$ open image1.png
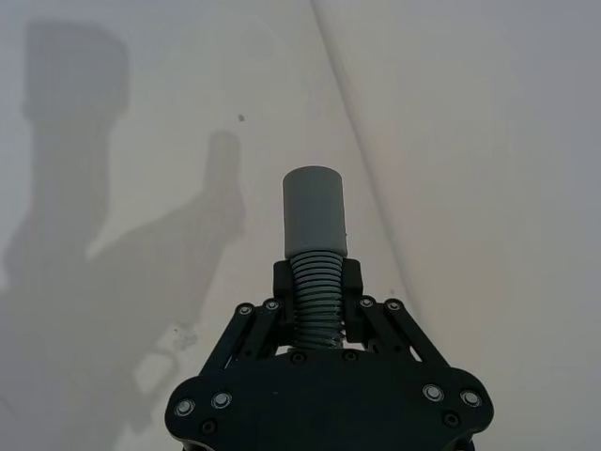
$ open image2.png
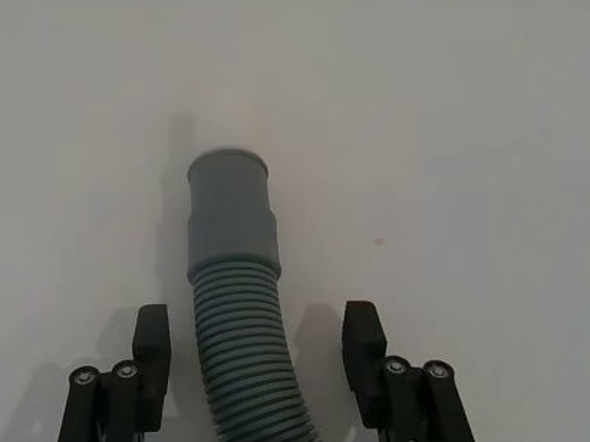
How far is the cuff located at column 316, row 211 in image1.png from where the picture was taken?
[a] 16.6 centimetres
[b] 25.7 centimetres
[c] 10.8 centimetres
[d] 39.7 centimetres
a
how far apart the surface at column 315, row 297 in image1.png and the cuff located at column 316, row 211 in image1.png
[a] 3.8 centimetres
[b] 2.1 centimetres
a
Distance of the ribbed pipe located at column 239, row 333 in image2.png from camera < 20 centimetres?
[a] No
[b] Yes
b
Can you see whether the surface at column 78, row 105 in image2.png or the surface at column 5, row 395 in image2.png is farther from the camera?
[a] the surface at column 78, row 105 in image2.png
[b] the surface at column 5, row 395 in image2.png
a
